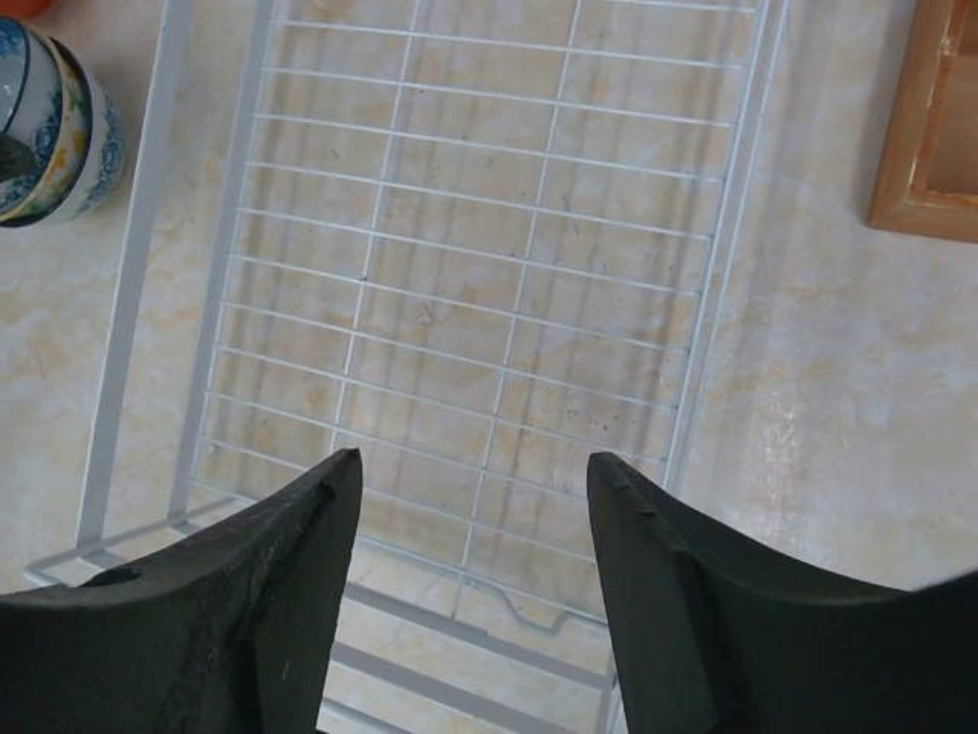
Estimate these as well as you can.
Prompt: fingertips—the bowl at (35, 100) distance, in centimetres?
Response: approximately 33.9 centimeters

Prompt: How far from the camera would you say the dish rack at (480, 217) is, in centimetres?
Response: approximately 34.7 centimeters

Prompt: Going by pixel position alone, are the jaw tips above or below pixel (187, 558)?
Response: above

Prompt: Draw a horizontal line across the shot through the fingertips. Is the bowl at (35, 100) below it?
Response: no

